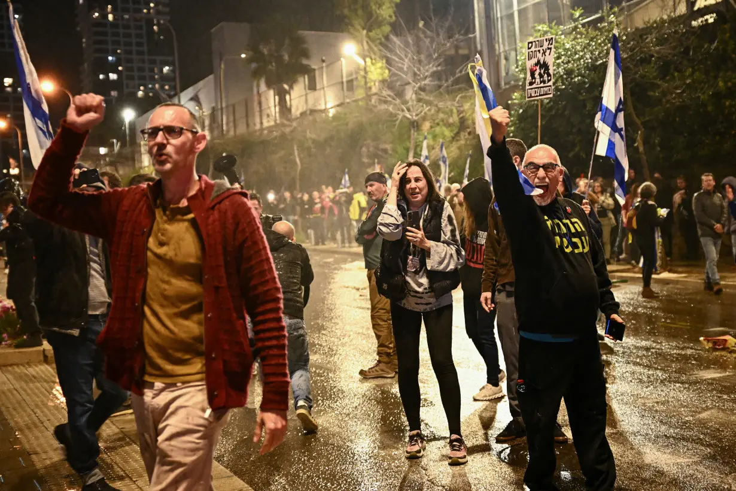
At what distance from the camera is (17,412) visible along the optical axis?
7.12 metres

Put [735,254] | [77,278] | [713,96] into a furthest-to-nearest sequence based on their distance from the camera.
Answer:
[713,96]
[735,254]
[77,278]

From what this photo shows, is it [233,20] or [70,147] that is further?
[233,20]

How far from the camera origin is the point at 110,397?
5.20m

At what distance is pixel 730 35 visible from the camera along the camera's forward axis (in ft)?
60.1

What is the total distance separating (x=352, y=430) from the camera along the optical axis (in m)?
6.40

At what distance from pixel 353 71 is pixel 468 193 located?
1457 inches

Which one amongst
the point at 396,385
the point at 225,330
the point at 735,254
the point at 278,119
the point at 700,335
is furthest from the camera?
the point at 278,119

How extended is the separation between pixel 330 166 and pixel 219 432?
3908cm

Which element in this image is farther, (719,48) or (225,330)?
(719,48)

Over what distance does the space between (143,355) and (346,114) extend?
3805 centimetres

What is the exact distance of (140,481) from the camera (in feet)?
17.0

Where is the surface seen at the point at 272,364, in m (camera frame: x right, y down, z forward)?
(-0.37, 0.46, 3.04)

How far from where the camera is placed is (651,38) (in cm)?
2044

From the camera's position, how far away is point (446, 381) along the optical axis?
561cm

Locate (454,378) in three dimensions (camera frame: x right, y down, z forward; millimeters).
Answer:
(619, 953, 5613)

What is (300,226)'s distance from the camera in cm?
3584

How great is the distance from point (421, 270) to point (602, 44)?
18.2 meters

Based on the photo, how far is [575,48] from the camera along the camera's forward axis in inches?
887

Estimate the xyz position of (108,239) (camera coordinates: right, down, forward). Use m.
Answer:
(-1.10, -0.03, 3.31)

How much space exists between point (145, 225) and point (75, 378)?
2.47 m

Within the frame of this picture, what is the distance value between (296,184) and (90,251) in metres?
39.0

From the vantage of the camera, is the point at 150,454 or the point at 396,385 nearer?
the point at 150,454
